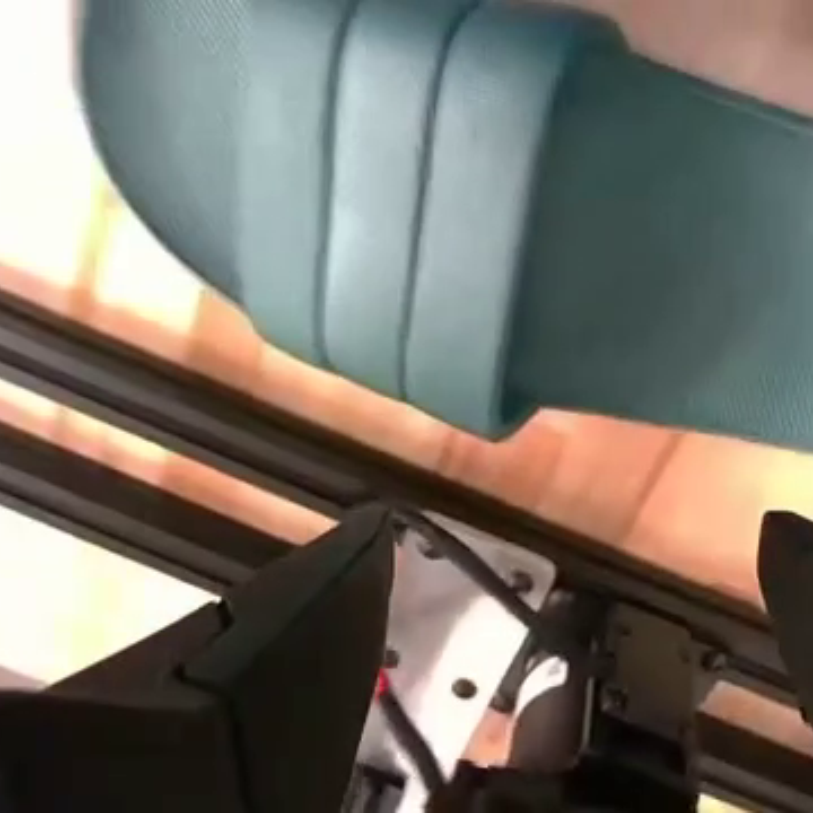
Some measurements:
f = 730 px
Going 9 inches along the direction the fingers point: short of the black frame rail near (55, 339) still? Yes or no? no
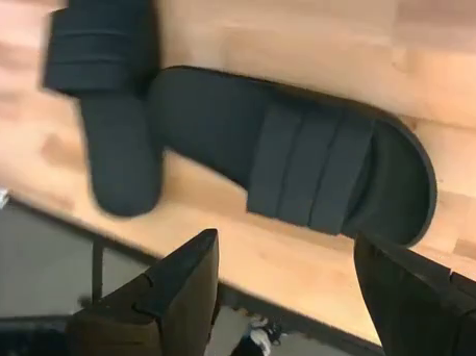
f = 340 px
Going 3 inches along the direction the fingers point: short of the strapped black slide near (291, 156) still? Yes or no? yes
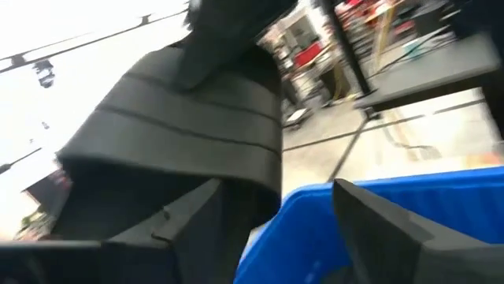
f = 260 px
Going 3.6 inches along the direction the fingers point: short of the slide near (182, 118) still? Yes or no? no
